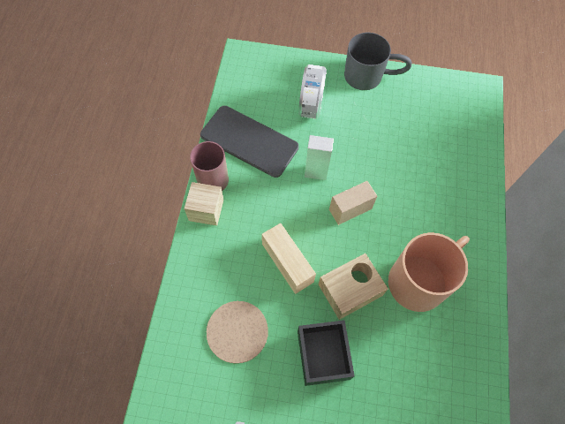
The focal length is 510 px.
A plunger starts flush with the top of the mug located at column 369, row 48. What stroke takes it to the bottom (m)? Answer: Around 0.061 metres
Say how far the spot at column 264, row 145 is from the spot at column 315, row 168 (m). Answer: Around 0.103 metres
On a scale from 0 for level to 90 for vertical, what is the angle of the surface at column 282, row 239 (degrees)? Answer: Around 0°
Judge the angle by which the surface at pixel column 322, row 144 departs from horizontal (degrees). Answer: Around 0°
